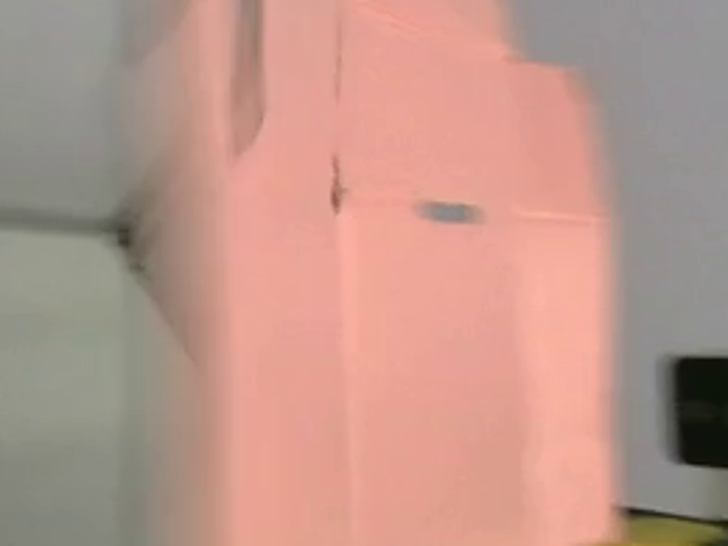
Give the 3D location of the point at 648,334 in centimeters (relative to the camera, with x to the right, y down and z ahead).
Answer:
(18.8, 4.1, 73.2)

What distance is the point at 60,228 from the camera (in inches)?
32.81

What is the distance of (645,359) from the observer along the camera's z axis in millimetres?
733

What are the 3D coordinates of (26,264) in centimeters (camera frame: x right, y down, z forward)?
(-23.7, -0.6, 76.4)

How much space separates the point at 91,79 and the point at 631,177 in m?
0.37

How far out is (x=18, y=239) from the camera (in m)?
0.78

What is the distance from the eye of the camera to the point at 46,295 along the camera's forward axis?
75.1 cm

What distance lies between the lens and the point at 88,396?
70.2 cm

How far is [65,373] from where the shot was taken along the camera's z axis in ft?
2.30

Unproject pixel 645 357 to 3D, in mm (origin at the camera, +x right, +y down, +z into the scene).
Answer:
(187, 56, 734)

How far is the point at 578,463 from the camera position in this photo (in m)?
0.31

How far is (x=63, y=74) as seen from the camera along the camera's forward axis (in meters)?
0.72

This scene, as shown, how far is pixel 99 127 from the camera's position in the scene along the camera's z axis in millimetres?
788
